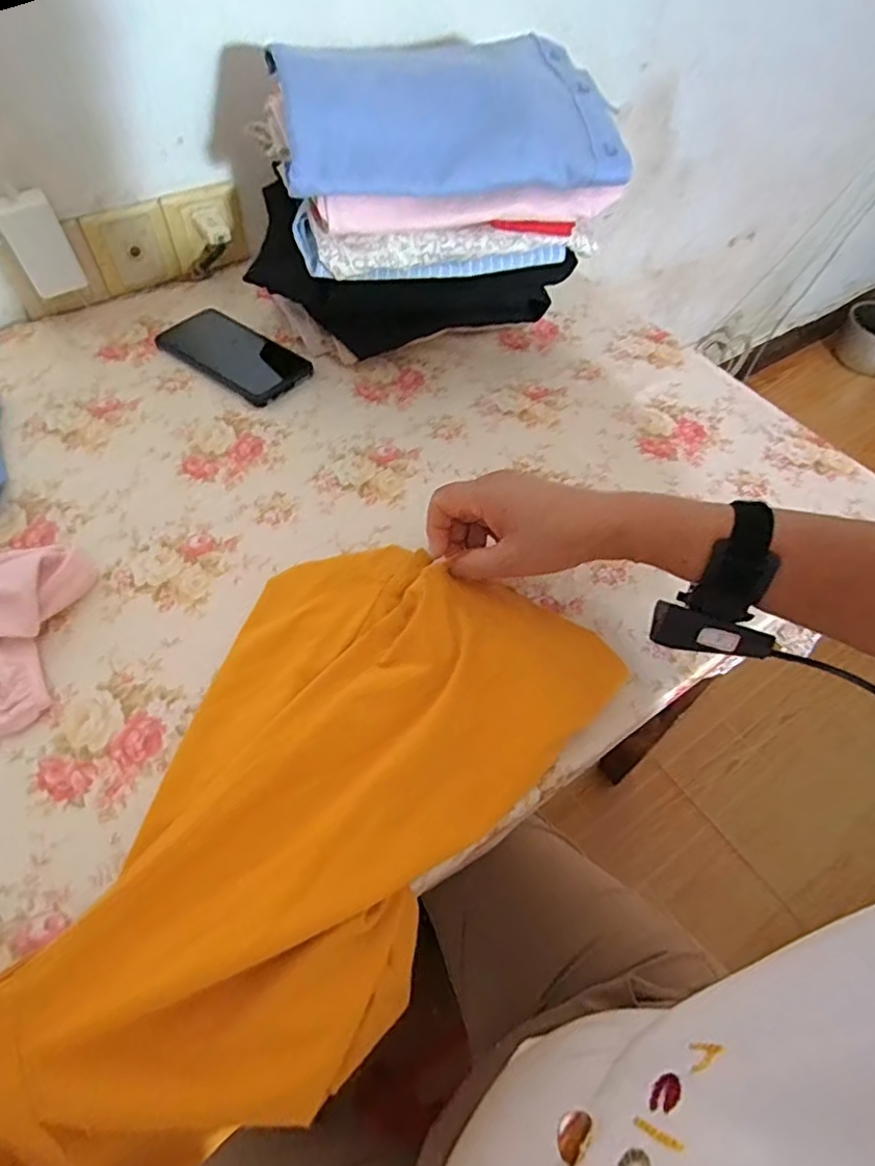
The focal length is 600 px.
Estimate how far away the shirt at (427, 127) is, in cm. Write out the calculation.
Edge pixels: (285, 125), (612, 110)
Physical size ≈ 29.0 cm
Apparent size = sqrt((612 - 285)^2 + (125 - 110)^2) = 327 px
Depth = focal length * physical size / apparent size = 600 * 29.0 / 327 = 53.2 cm
